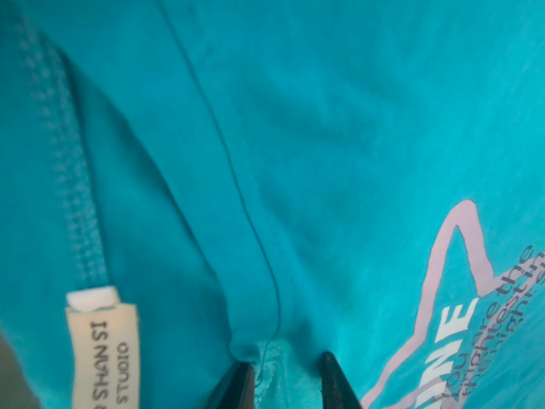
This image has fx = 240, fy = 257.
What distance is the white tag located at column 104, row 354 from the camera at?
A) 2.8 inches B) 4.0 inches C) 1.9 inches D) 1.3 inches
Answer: A
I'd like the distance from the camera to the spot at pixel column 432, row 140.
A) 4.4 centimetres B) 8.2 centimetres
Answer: B
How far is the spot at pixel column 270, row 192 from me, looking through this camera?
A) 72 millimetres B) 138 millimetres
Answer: A
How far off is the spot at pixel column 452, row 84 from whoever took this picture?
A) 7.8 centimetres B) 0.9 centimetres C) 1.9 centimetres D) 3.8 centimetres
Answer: A
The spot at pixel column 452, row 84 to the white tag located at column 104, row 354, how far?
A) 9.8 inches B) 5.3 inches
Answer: B
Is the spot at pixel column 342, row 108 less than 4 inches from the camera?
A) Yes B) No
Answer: A
